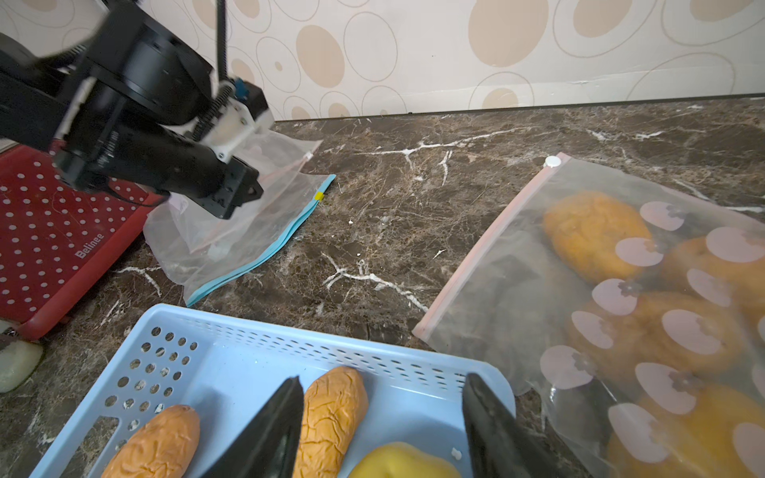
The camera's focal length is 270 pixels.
Is the target, the white slider located at <551, 161>, left or right of where the fingers are?

Right.

how far forward along the gripper's axis is the white slider located at <551, 161> relative to the finger tips
In centimeters, please.

Around 24.4 centimeters.

Which one, up or down in the camera frame, makes the tool point straight at the white slider located at <551, 161>?

Up.

